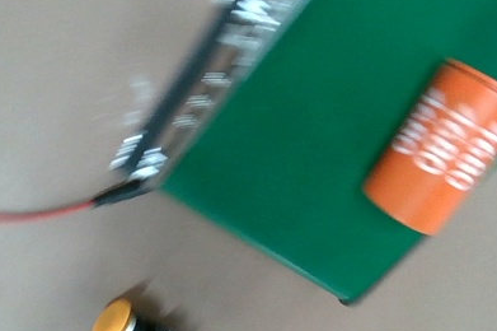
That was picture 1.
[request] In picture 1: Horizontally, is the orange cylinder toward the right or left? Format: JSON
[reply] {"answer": "right"}
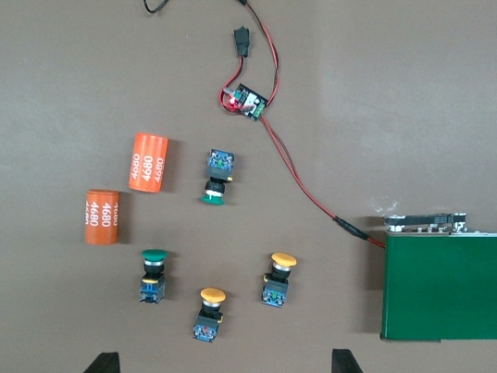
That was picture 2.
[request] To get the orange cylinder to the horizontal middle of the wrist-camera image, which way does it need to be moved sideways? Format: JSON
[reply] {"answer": "right"}
